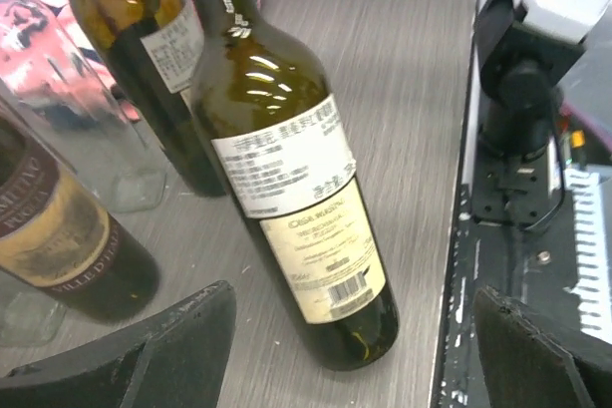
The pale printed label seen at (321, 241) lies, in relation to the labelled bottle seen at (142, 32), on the right side of it in the image.
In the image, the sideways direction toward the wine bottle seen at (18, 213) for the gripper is left.
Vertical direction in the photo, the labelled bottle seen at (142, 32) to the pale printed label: down.
